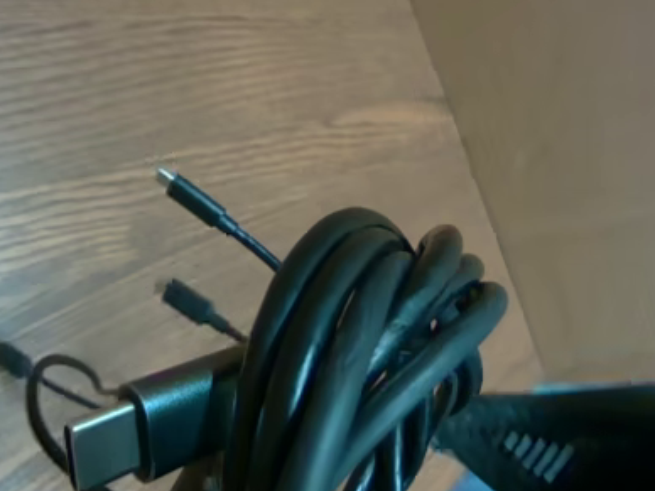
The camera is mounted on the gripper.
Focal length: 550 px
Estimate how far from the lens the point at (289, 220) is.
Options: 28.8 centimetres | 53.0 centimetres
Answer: 53.0 centimetres
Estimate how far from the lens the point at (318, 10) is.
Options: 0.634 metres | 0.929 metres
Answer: 0.634 metres
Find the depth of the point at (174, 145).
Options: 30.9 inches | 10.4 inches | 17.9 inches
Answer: 17.9 inches
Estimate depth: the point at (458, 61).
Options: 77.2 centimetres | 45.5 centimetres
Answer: 77.2 centimetres
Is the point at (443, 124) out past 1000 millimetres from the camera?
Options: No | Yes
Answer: No
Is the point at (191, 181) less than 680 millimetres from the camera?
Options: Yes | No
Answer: Yes
